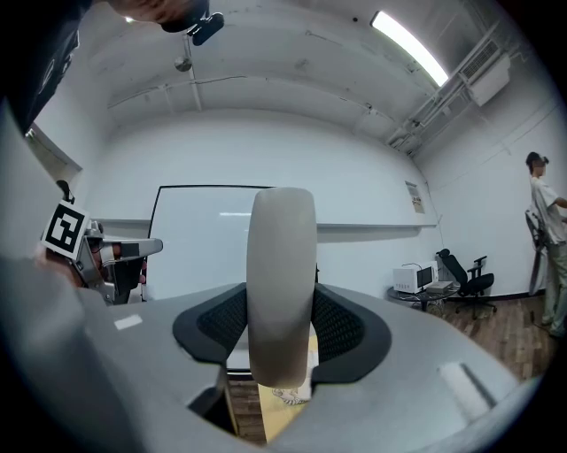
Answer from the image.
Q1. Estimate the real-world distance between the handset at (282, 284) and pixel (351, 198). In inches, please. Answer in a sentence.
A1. The vector from the handset at (282, 284) to pixel (351, 198) has a length of 59.4 in.

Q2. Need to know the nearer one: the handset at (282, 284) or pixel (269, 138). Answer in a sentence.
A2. The nearer to the camera, of the handset at (282, 284) and pixel (269, 138), is the handset at (282, 284).

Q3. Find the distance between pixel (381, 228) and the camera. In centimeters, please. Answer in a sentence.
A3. Pixel (381, 228) has a depth from the camera of 152.1 cm.

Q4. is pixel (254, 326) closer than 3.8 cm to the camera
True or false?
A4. False

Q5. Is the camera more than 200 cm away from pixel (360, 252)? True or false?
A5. False

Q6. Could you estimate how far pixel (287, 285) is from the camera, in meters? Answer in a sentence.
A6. Pixel (287, 285) lies at roughly 0.083 m from the camera.

